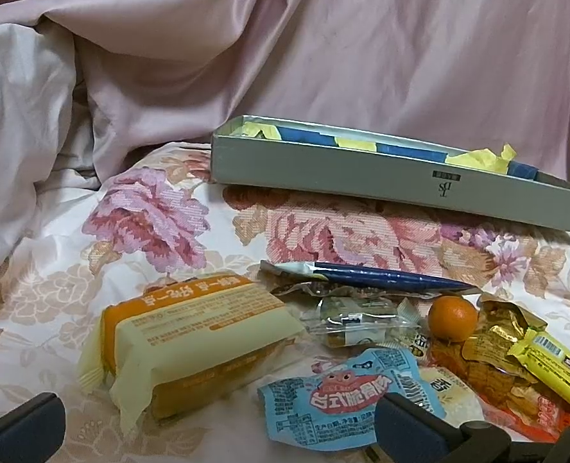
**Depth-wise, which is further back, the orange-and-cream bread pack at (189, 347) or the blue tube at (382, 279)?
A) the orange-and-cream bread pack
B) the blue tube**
B) the blue tube

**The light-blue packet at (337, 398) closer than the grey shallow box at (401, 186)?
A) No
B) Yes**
B) Yes

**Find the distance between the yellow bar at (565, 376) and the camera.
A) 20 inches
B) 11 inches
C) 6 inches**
B) 11 inches

